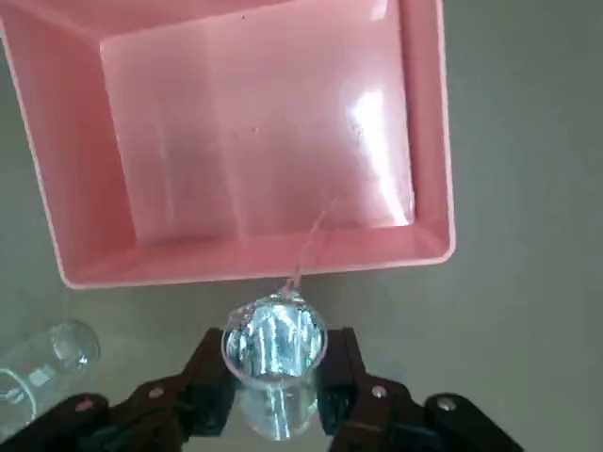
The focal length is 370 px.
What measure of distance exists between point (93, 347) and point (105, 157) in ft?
0.772

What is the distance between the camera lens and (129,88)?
37.0 cm

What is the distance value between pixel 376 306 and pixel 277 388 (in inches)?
10.98

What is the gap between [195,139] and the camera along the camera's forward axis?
0.371 meters

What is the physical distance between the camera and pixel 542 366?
370 millimetres

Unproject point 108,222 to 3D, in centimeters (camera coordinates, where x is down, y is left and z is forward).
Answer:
(-0.7, 19.5, 36.1)

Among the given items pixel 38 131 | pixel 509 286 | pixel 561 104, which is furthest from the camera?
pixel 509 286

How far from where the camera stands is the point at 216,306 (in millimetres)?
408

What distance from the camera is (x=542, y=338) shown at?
0.364 metres

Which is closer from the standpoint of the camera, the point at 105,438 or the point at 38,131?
the point at 105,438

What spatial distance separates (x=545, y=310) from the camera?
1.177 feet

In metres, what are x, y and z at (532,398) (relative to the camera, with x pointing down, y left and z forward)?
(0.177, -0.239, 0.377)

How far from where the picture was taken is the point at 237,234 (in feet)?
1.260

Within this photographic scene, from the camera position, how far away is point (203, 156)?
0.373 meters

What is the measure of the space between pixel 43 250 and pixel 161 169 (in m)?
0.185

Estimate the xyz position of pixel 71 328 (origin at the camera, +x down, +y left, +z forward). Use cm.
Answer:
(11.9, 28.2, 43.7)

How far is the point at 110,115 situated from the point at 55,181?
0.352 ft

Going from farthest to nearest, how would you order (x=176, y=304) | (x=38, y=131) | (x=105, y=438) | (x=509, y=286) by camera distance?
(x=176, y=304)
(x=509, y=286)
(x=38, y=131)
(x=105, y=438)

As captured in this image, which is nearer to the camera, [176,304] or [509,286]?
[509,286]

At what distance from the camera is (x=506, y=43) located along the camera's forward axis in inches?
12.57

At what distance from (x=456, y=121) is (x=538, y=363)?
0.258m

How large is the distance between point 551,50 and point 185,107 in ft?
1.121

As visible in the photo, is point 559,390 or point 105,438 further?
point 559,390
